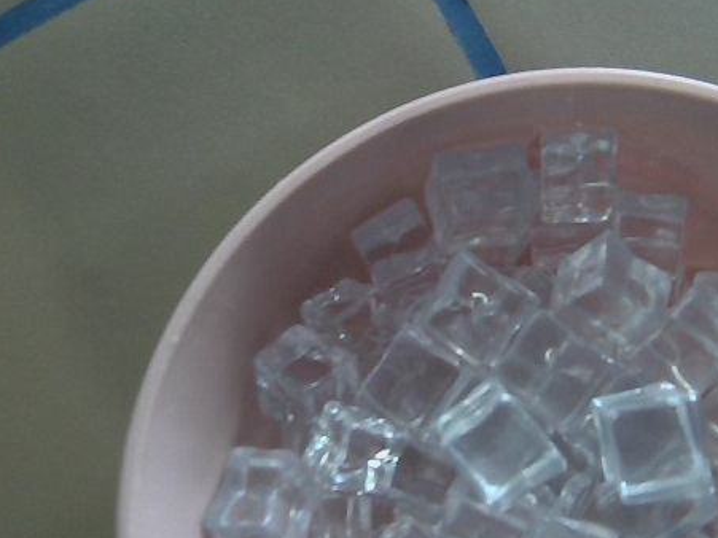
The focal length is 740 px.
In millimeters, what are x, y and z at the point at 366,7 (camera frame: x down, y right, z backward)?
(-92, 3, -262)

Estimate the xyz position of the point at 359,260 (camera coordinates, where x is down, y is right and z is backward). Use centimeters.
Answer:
(-0.2, 0.0, -21.0)

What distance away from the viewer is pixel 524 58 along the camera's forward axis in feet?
0.845

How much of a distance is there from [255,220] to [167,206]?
0.376 ft

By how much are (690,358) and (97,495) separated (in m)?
0.199

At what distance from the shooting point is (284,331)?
0.210 m

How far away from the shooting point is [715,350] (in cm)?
18.6

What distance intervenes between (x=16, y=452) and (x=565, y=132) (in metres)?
0.214

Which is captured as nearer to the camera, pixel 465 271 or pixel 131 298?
pixel 465 271

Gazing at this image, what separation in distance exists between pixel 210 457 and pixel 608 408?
0.340 feet

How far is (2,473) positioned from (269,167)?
0.142m

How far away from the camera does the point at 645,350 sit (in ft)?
0.610

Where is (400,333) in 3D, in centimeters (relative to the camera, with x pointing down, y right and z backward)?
(1.7, 1.1, -19.8)

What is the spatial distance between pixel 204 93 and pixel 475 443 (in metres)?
0.157

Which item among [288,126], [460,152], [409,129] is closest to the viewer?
[409,129]

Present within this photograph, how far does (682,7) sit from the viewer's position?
255mm

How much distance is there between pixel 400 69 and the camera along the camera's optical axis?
0.260 meters

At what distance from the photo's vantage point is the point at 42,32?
10.59 inches

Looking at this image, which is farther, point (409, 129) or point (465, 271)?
point (465, 271)

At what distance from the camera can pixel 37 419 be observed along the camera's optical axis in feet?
0.861

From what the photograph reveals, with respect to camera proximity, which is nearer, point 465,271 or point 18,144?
point 465,271

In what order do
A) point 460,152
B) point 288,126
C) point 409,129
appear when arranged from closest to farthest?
1. point 409,129
2. point 460,152
3. point 288,126

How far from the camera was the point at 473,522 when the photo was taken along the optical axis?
19.3 cm
